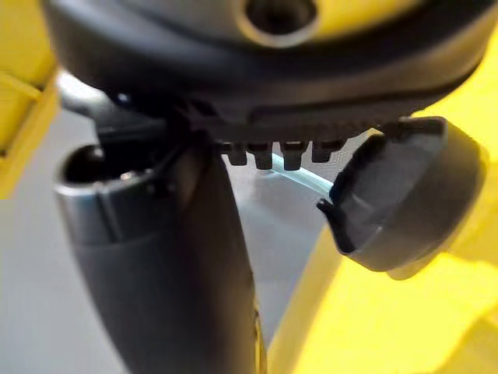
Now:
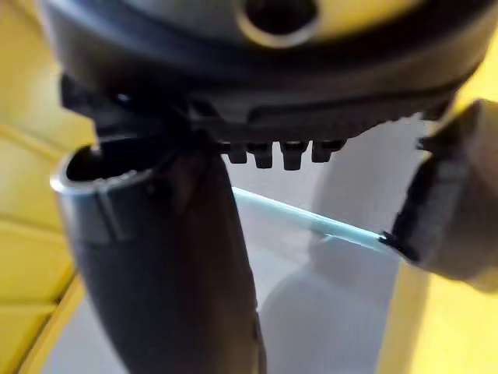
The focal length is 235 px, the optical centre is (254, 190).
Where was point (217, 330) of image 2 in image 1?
on the gripper
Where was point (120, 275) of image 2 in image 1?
on the gripper
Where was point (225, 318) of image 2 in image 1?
on the gripper
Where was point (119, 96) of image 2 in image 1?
on the gripper
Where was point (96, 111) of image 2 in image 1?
on the gripper
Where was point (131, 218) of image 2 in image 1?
on the gripper
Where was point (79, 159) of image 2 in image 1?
on the gripper
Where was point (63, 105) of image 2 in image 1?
on the gripper
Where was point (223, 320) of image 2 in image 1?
on the gripper
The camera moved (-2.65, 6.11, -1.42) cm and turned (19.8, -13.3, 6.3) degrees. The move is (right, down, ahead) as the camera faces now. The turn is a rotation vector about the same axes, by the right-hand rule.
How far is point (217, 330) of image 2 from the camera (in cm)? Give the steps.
In image 1: it moves with the camera, so can't triangulate
Depth by eye: about 7.5 cm
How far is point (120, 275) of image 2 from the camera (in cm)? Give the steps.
In image 1: it moves with the camera, so can't triangulate
Depth by eye: about 4.9 cm
